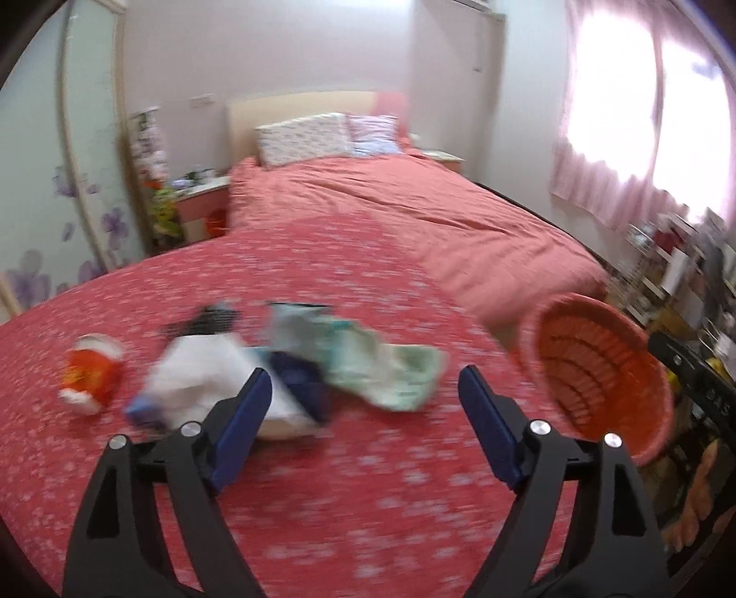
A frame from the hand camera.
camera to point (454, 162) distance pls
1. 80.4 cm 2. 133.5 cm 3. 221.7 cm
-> 3. 221.7 cm
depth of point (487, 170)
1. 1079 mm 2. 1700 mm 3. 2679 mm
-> 3. 2679 mm
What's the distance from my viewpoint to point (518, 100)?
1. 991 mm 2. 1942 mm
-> 2. 1942 mm
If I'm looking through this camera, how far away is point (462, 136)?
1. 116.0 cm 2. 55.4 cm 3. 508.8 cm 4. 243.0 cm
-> 4. 243.0 cm
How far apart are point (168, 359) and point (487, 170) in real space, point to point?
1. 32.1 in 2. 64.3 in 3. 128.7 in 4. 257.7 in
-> 3. 128.7 in
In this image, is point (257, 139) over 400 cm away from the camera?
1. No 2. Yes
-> 1. No
